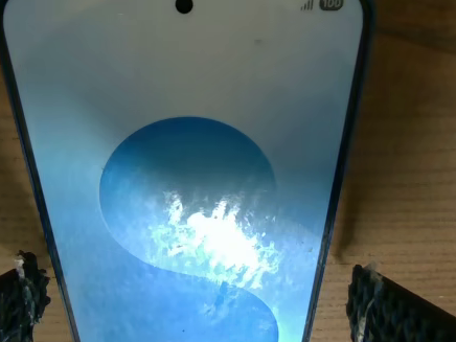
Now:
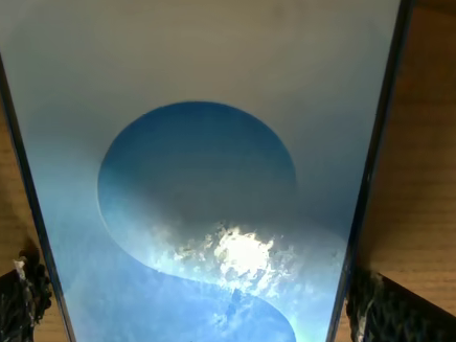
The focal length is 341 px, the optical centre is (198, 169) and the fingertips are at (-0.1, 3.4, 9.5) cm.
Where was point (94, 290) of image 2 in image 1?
[95, 283]
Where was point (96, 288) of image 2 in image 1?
[97, 281]
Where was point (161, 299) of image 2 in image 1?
[156, 292]
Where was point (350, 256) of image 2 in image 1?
[324, 252]
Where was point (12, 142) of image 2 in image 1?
[22, 151]
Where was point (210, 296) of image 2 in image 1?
[200, 288]
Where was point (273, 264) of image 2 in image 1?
[256, 258]
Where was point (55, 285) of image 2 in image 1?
[60, 279]
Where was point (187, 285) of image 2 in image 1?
[179, 278]
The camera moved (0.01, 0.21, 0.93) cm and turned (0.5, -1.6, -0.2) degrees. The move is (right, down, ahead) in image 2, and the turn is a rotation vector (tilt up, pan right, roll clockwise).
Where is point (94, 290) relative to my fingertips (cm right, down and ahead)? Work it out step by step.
Match in image 1: (95, 283)
Lens distortion: small
Without the rotation = (95, 283) rotated by (-0.5, 1.6, 0.2) degrees = (105, 285)
Shift in x = 105 - 94 = 11 px
Pixels from centre = 105 - 198 = -93 px
Depth = (focal length * move right - pixels from centre * move ahead) / shift = (341 * 0.01 - (-93) * 0.93) / 11 = (3.41 - (-86.49)) / 11 = 89.9 / 11 = 8.2 cm
Right of the camera = (x - centre x) * depth / focal length = (94 - 198) * 8.2 / 341 = -2.5 cm
Down from the camera = (y - centre y) * depth / focal length = (290 - 169) * 8.2 / 341 = 2.9 cm
From the fingertips = (right, down, depth) - fingertips = (-2.5, 2.9, 8.2) - (-0.1, 3.4, 9.5) = (-2.4, -0.5, -1.3) cm
Between the fingers? maybe
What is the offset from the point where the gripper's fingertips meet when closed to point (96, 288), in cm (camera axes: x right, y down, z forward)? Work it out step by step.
Match in image 1: (97, 281)
Lens distortion: small
Without the rotation = (97, 281) rotated by (-0.5, 1.6, 0.2) degrees = (107, 283)
Shift in x = 107 - 96 = 11 px
Pixels from centre = 107 - 198 = -91 px
Depth = (focal length * move right - pixels from centre * move ahead) / shift = (341 * 0.01 - (-91) * 0.93) / 11 = (3.41 - (-84.63)) / 11 = 88.04 / 11 = 8.0 cm
Right of the camera = (x - centre x) * depth / focal length = (96 - 198) * 8.0 / 341 = -2.4 cm
Down from the camera = (y - centre y) * depth / focal length = (288 - 169) * 8.0 / 341 = 2.8 cm
From the fingertips = (right, down, depth) - fingertips = (-2.4, 2.8, 8.0) - (-0.1, 3.4, 9.5) = (-2.3, -0.6, -1.5) cm
Between the fingers? maybe
